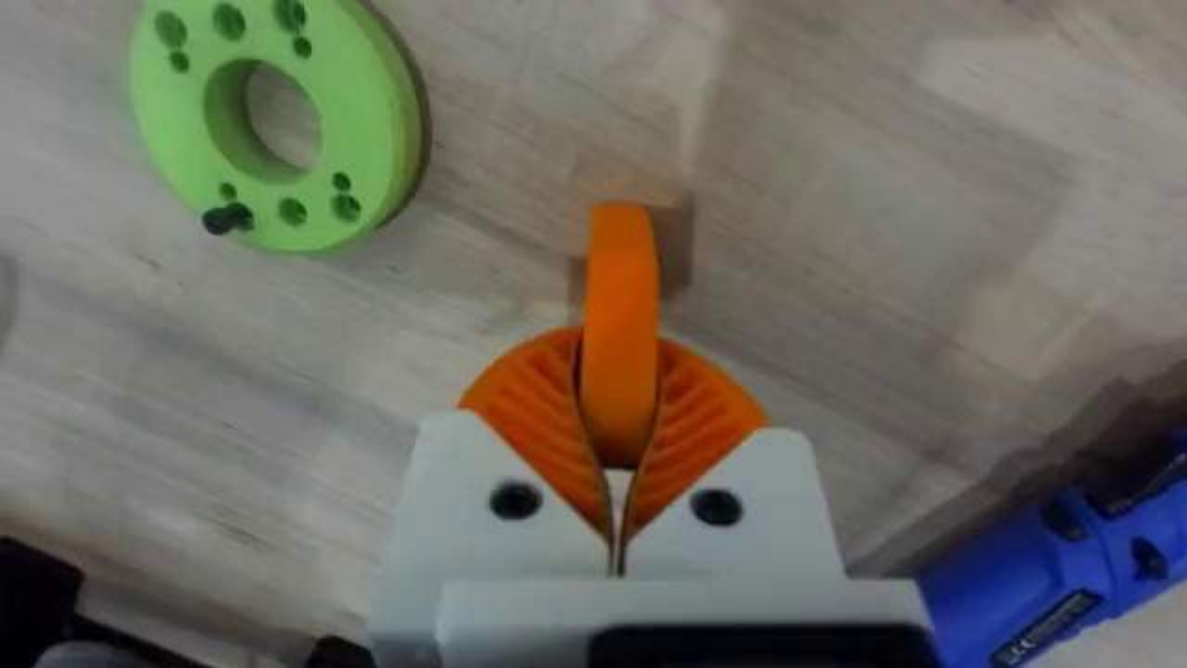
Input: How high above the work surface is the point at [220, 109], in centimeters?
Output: Around 1.6 centimeters
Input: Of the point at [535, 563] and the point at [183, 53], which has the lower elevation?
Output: The point at [183, 53]
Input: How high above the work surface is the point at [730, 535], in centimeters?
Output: Around 15.4 centimeters
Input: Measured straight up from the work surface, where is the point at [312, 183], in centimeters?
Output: Around 2.1 centimeters
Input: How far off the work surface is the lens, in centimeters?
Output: Around 22.6 centimeters
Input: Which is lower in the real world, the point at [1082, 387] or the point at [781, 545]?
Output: The point at [1082, 387]
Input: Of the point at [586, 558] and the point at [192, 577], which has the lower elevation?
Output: The point at [192, 577]
